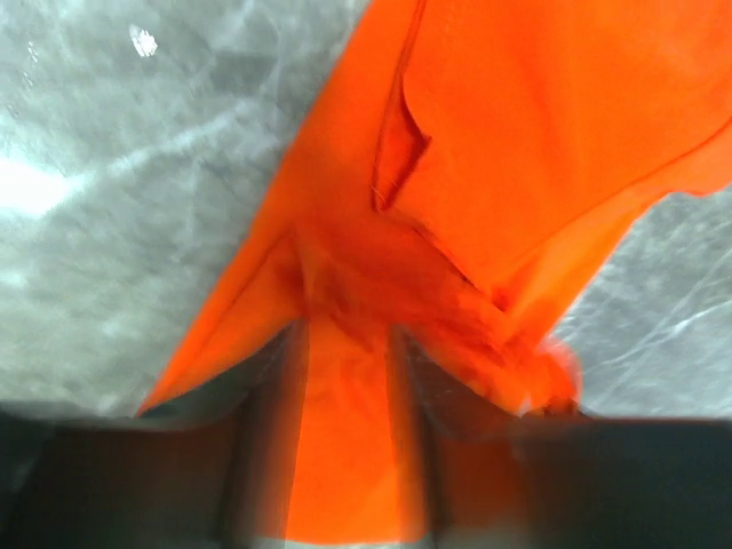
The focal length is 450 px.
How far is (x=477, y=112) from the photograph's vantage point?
18.3 centimetres

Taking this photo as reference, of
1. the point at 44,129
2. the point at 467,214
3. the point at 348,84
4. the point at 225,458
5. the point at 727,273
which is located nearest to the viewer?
the point at 225,458

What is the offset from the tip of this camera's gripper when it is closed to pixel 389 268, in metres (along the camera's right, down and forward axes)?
(0.017, -0.022, 0.050)

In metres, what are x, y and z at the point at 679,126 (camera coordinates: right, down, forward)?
(0.143, -0.068, 0.200)

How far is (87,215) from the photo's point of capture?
0.153m

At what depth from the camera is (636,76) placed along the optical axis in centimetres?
18.9

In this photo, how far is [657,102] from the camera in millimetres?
195

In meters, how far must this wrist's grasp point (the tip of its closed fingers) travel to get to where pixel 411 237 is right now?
0.064

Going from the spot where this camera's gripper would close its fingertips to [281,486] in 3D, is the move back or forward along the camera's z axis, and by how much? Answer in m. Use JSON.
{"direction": "back", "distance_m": 0.031}

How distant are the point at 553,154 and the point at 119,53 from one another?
6.78 inches

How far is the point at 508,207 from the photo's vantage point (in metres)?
0.205

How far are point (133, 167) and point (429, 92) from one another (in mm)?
111

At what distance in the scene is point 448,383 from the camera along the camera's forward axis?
0.304 feet

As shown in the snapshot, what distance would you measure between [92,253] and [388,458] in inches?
6.64

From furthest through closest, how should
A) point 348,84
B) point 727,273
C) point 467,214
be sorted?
point 727,273, point 467,214, point 348,84

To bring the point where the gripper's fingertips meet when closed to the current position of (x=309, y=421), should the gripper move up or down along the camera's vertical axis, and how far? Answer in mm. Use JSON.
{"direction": "down", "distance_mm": 52}

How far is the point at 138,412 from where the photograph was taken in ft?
0.645

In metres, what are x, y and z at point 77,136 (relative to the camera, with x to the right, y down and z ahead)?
(-0.092, -0.045, 0.141)

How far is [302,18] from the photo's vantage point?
0.494 feet

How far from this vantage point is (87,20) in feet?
0.423

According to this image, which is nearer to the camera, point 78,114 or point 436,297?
point 78,114

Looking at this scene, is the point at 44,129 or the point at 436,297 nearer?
the point at 44,129

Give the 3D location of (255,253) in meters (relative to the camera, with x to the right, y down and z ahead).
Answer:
(-0.044, -0.010, 0.183)

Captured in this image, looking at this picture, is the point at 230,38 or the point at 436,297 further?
the point at 436,297

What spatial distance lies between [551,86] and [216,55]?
13.3 centimetres

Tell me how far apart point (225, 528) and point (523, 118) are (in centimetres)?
18.3

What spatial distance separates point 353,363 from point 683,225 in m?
0.246
